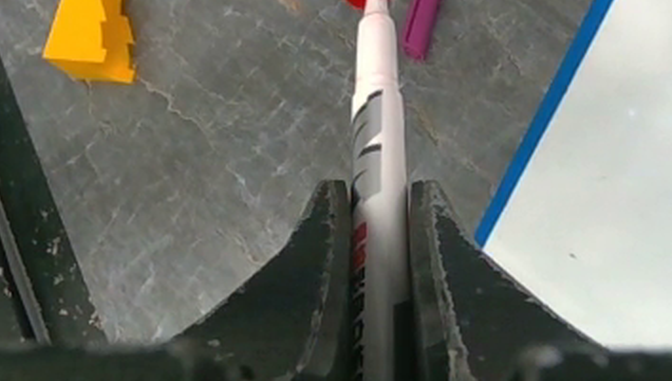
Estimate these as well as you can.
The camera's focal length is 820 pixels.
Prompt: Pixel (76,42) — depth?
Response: around 17.3 inches

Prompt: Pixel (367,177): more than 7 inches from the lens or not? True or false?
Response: false

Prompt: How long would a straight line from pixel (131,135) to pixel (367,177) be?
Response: around 13.3 inches

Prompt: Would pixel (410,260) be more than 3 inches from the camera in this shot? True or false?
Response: true

